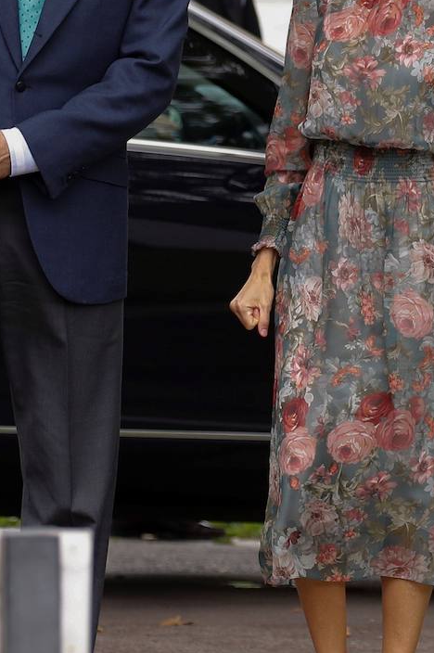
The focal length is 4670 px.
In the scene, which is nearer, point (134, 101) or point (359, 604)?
point (134, 101)

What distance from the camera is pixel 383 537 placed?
8.71 m

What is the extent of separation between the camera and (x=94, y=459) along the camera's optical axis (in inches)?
344

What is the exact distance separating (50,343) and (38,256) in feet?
0.80

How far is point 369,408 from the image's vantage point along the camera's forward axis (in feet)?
28.4

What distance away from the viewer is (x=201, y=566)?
13.8 meters

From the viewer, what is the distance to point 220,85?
11.6 meters

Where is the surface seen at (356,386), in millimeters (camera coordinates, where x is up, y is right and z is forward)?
(-111, 258, 8638)

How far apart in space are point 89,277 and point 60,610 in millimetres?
3593

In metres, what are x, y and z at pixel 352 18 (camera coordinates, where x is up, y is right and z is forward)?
(0.58, 0.26, 8.76)

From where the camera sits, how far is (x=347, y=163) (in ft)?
28.9

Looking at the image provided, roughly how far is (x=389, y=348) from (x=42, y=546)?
364cm

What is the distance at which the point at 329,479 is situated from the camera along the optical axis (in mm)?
8649

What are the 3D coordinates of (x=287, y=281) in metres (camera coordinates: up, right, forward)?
(0.09, 0.13, 8.85)

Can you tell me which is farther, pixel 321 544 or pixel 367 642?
pixel 367 642

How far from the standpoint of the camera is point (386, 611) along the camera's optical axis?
8.80 meters

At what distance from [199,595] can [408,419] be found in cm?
422

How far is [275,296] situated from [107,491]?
611mm

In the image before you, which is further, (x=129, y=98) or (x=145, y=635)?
(x=145, y=635)

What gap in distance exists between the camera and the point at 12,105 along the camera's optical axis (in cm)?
853
